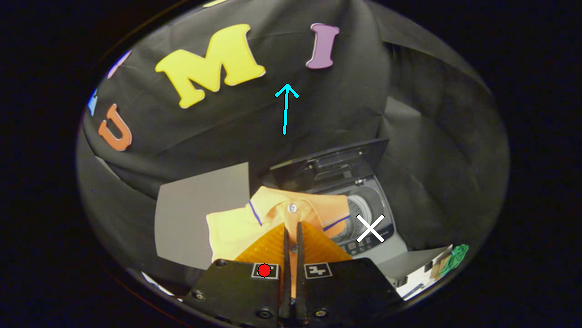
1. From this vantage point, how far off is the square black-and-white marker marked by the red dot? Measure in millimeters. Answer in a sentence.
Along the camera's viewing axis, the square black-and-white marker marked by the red dot is 55 millimetres out.
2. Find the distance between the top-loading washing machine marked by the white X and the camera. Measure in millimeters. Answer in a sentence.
From the look of it, the top-loading washing machine marked by the white X is 454 millimetres from the camera.
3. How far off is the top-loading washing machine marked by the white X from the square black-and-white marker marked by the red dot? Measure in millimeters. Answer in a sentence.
The Euclidean distance from the square black-and-white marker marked by the red dot to the top-loading washing machine marked by the white X measures 540 millimetres.
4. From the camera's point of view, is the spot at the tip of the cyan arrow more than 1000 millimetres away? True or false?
False
